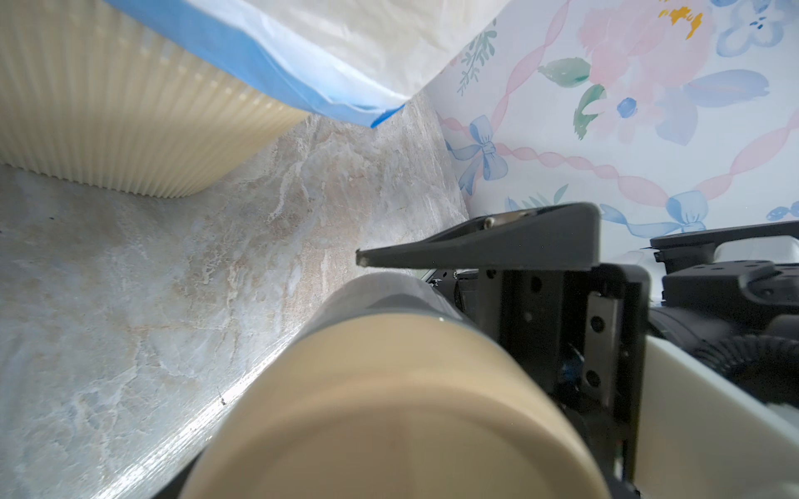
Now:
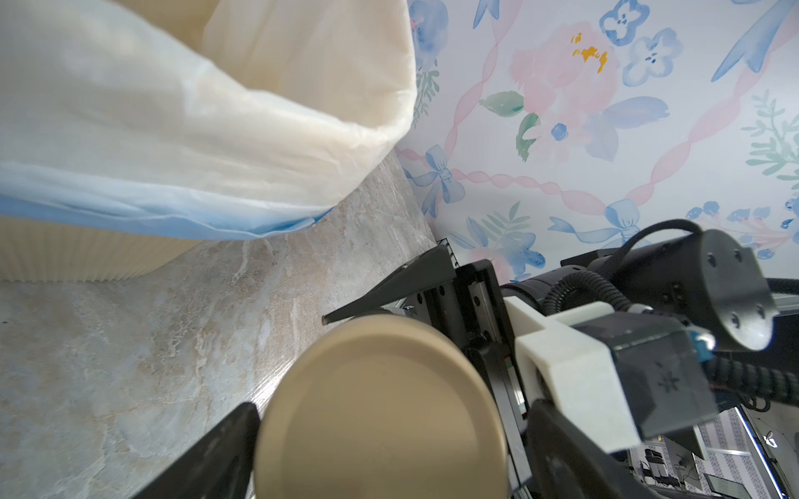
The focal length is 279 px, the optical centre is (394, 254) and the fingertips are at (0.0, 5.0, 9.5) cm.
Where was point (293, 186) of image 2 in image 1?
[374, 45]
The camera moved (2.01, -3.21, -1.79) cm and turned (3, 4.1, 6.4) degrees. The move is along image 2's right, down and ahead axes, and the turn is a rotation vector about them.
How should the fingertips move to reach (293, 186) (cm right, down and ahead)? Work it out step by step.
In image 1: (374, 45)
Lens distortion: small
Corrected for the turn = (374, 45) rotated by (-3, -4.1, -6.4) degrees = (333, 69)
Disparity in y = 69 - 186 = -117 px
Pixels from centre = 69 - 254 = -185 px
Depth = (focal length × move down - pixels from centre × move ahead) / disparity = (279 × (-3.21) - (-185) × (-1.79)) / (-117) = (-895.59 - 331.15) / (-117) = -1226.74 / (-117) = 10.5 cm
Right of the camera ≈ -3.8 cm
Down from the camera ≈ -2.4 cm
From the fingertips = (right, down, depth) - fingertips = (-3.8, -2.4, 10.5) - (0.0, 5.0, 9.5) = (-3.8, -7.4, 1.0) cm
Between the fingers? no
